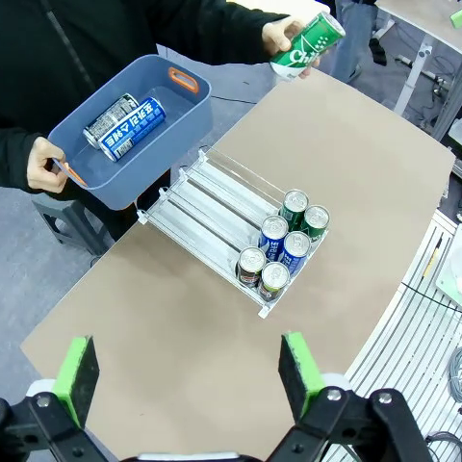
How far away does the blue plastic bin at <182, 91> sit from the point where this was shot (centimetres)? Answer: The blue plastic bin at <182, 91> sits about 66.8 centimetres away.
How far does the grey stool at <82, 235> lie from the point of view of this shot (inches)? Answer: Somewhere near 63.8 inches.
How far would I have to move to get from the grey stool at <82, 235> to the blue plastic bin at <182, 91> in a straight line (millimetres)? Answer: Around 1118 millimetres.
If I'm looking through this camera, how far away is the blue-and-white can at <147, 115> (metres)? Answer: I'd estimate 0.624 metres.
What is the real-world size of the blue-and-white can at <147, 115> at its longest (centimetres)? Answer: Around 13.9 centimetres, longest side.
